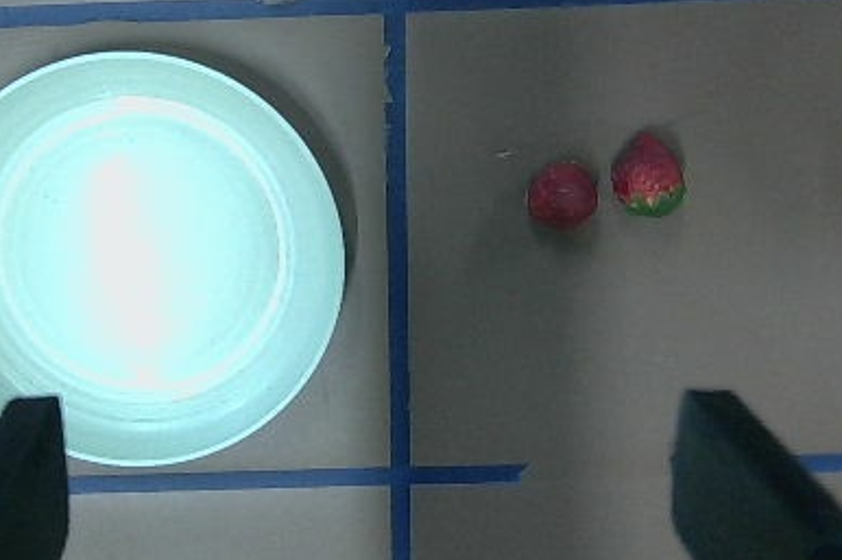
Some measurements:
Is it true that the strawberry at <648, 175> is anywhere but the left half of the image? yes
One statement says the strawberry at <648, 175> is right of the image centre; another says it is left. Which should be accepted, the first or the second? the first
